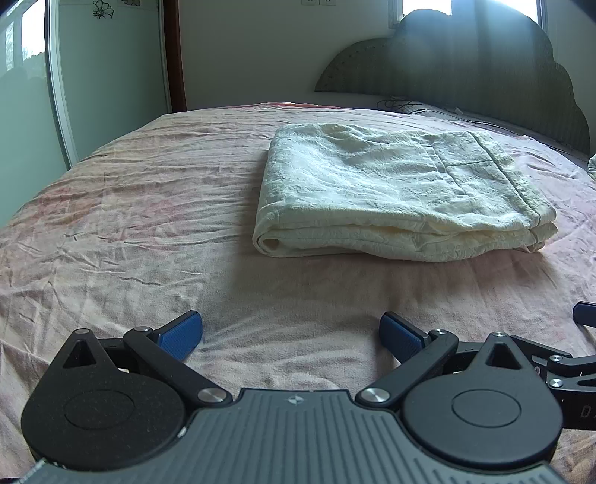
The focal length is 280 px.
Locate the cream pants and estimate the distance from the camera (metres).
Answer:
[402, 190], 0.222 metres

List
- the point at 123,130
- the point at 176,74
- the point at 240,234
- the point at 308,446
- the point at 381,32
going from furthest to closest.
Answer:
the point at 176,74
the point at 381,32
the point at 123,130
the point at 240,234
the point at 308,446

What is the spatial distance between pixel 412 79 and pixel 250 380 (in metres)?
1.66

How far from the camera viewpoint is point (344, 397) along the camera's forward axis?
0.204ft

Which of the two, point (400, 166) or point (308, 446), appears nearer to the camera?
point (308, 446)

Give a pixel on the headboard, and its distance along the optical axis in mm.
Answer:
(466, 67), 1070 mm

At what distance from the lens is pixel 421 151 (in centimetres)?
27.7

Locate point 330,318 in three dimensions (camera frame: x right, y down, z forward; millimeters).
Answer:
(19, 37, 146)

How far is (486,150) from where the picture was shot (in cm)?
24.9

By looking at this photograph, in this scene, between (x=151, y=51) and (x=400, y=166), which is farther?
(x=151, y=51)

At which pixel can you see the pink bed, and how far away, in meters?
(130, 231), 0.208 meters

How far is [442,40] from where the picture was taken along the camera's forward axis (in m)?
1.02

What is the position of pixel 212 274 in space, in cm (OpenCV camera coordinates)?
(-5.3, 1.6, 17.2)

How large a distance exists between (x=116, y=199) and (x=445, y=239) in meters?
0.31

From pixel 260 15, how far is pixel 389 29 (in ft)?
2.49

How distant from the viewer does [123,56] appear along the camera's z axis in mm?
819

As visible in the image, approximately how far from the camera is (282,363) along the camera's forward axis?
124 millimetres

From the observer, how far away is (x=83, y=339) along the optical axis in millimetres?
74

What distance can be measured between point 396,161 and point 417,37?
1.45 metres

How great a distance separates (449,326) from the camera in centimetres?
13.7
